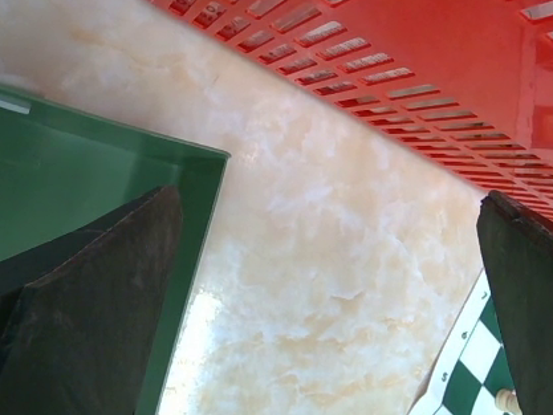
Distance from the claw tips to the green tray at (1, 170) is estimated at 183 mm.
